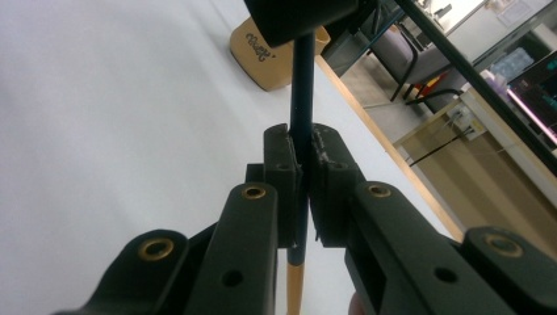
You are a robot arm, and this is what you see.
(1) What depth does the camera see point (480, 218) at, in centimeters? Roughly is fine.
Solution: 138 centimeters.
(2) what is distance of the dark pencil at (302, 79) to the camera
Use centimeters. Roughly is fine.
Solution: 9 centimeters.
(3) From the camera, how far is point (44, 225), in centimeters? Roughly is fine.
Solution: 13 centimeters.
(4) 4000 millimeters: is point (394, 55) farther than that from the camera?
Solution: No.
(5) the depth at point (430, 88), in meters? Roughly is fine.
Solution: 3.82 meters.
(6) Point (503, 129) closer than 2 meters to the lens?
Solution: Yes.
